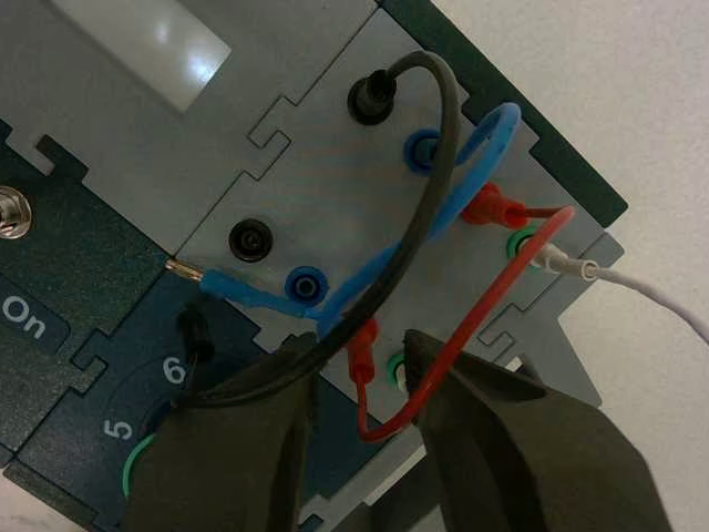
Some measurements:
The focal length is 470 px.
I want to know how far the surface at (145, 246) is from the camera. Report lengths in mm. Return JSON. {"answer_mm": 149}
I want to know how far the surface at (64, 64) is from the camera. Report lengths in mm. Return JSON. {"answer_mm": 134}
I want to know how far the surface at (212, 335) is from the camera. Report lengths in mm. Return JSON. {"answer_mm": 157}
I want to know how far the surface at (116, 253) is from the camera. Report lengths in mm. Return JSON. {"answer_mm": 149}
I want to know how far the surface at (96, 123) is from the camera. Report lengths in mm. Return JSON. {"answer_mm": 139}
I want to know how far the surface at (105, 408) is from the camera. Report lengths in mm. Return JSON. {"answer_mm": 162}
